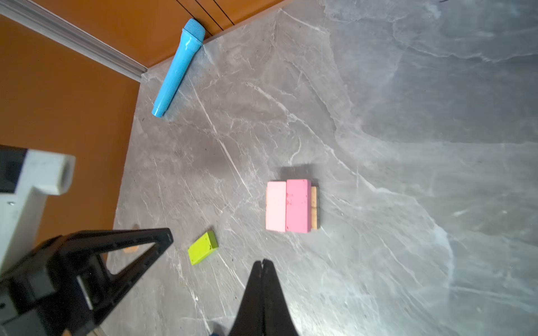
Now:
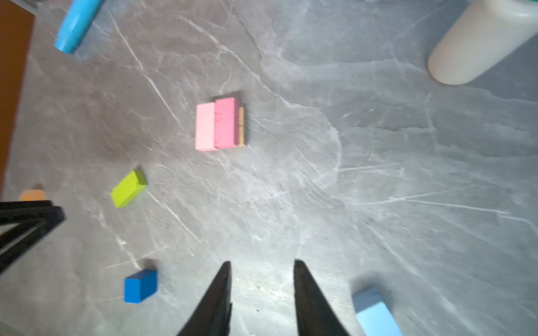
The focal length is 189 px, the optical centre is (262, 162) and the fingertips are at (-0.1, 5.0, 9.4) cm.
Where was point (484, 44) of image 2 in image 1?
out of view
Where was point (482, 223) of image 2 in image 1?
out of view
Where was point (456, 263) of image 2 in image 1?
out of view
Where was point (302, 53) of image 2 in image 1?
[388, 126]
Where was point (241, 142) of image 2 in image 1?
[314, 227]
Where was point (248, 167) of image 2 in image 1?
[321, 253]
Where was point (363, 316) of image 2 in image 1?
out of view
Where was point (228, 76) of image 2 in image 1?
[298, 147]
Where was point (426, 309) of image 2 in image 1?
out of view
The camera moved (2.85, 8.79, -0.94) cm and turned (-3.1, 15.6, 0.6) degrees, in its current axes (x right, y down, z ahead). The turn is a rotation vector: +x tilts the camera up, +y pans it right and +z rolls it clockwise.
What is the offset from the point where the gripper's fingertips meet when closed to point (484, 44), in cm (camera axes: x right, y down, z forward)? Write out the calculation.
Match in image 1: out of view, so can't triangulate
Estimated depth ~ 15.3 cm
Right of the camera ~ 18.0 cm
Down from the camera ~ -9.0 cm
From the fingertips = (right, down, depth) - fingertips = (18.0, -9.0, 15.3) - (-0.1, 5.0, 9.4) = (18.1, -14.0, 5.9) cm
Is that point where the fingertips would close? no
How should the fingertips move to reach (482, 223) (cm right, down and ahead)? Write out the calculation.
Match in image 1: out of view, so can't triangulate
Estimated depth ~ 18.6 cm
Right of the camera ~ 21.7 cm
Down from the camera ~ 5.6 cm
From the fingertips = (right, down, depth) - fingertips = (21.7, 5.6, 18.6) - (-0.1, 5.0, 9.4) = (21.8, 0.6, 9.2) cm
Is that point where the fingertips would close? no
